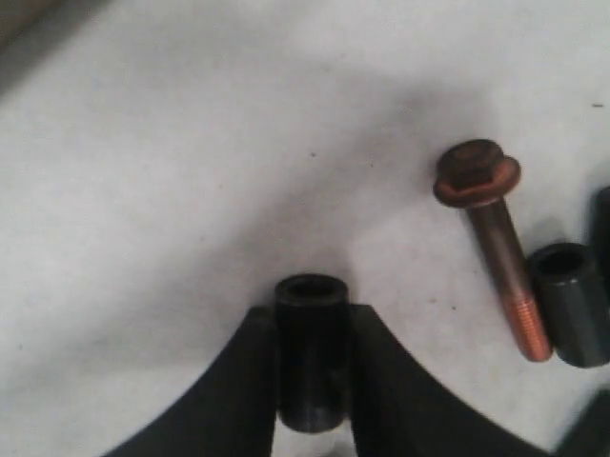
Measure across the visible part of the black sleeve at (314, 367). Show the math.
Physical span ≈ 3.7 cm
Opposite edges: (311, 273), (317, 432)
Span in the image = sqrt((317 - 311)^2 + (432 - 273)^2) = 159 px
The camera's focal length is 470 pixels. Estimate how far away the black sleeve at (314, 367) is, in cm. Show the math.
Distance = focal length * physical span / span in the image = 470 * 3.7 / 159 = 10.9 cm
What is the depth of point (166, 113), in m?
0.105
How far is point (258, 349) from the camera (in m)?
0.092
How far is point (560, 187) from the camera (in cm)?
14.7
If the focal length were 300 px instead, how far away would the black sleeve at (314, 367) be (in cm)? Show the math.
Distance = focal length * physical span / span in the image = 300 * 3.7 / 159 = 7.0 cm
